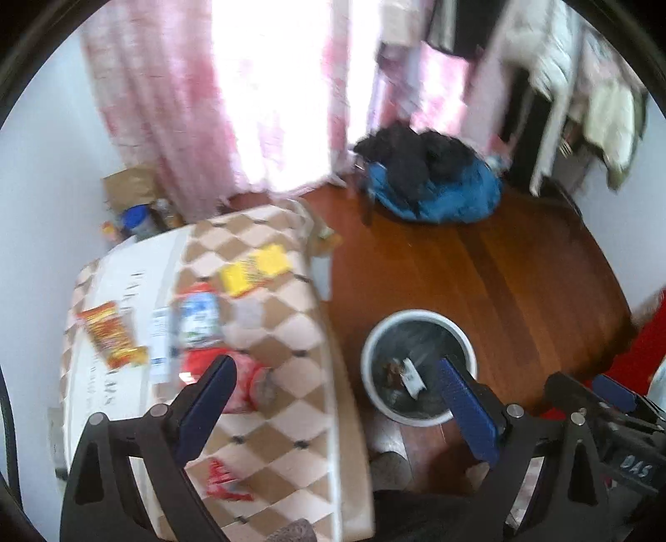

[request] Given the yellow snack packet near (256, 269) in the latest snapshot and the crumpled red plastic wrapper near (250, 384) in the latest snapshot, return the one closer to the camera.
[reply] The crumpled red plastic wrapper
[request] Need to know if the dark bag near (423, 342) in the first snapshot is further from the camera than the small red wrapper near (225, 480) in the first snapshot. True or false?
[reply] True
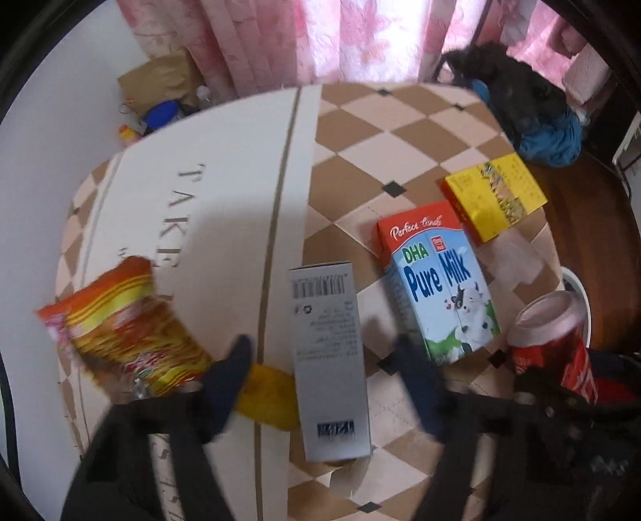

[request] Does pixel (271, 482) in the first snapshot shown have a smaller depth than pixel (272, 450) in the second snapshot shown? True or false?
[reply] False
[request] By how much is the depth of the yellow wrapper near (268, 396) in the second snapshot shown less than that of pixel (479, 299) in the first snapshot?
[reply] 0.756m
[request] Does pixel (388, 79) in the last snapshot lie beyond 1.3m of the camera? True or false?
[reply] False
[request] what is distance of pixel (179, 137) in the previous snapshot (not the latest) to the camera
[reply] 0.654m
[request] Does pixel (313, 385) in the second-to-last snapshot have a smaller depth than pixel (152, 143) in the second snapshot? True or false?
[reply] False
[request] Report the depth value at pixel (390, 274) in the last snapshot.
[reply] 0.137m
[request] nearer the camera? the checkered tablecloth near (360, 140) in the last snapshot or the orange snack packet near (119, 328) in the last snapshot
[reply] The orange snack packet
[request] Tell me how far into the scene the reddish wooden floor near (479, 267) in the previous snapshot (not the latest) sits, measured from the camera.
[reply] 0.941m
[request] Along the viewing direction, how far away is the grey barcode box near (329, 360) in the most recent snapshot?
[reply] 0.099m
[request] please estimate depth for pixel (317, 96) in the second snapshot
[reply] 0.186m
